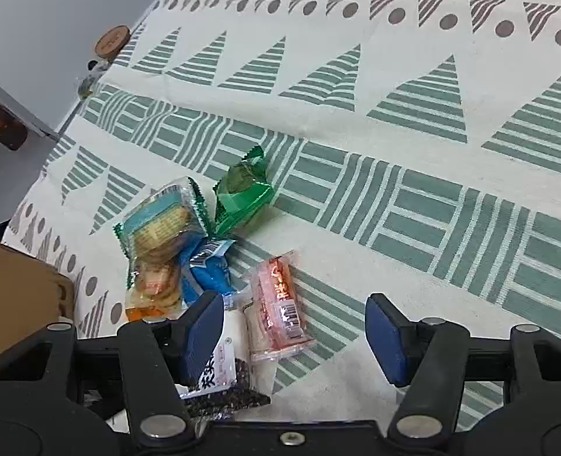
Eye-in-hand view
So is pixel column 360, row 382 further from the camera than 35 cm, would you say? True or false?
false
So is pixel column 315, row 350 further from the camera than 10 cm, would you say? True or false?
true
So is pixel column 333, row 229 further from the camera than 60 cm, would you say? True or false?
false
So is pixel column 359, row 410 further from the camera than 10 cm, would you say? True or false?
true
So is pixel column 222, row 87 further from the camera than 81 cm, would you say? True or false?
false
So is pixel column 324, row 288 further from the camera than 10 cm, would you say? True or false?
true
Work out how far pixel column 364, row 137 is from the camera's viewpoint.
27.6 cm, roughly.
